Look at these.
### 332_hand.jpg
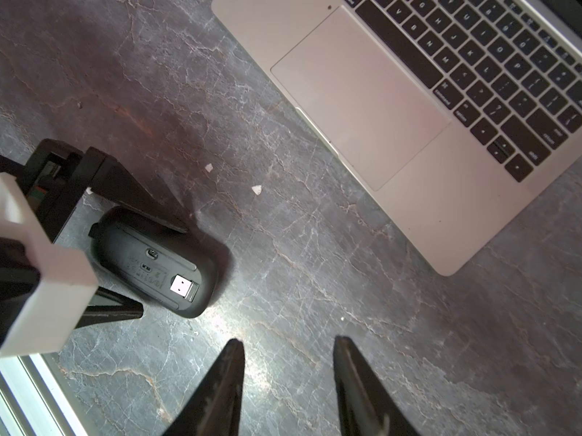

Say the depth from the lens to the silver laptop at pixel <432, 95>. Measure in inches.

About 8.2 inches.

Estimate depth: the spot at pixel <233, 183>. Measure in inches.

About 8.7 inches.

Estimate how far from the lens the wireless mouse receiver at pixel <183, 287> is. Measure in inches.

About 7.5 inches.

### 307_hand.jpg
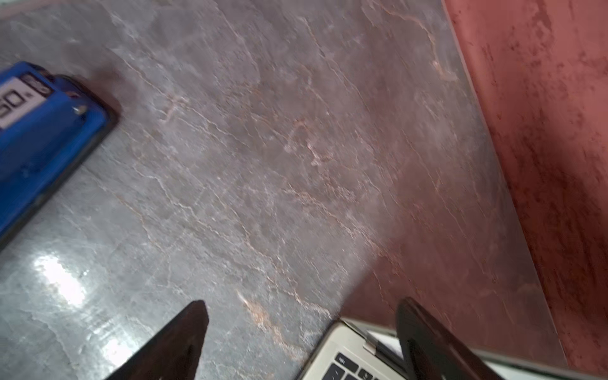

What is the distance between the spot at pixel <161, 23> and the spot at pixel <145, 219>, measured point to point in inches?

About 5.0 inches.

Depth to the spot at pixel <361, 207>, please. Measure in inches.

About 7.7 inches.

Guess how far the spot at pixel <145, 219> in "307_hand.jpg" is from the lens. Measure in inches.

About 5.7 inches.

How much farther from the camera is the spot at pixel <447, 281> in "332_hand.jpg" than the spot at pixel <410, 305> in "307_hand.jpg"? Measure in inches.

4.7 inches.

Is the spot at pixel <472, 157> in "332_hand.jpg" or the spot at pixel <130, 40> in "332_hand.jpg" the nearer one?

The spot at pixel <472, 157> in "332_hand.jpg".

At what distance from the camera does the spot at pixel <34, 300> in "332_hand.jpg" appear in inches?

About 3.3 inches.

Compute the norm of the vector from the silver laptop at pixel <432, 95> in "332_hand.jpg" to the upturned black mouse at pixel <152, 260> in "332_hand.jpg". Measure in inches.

About 10.4 inches.

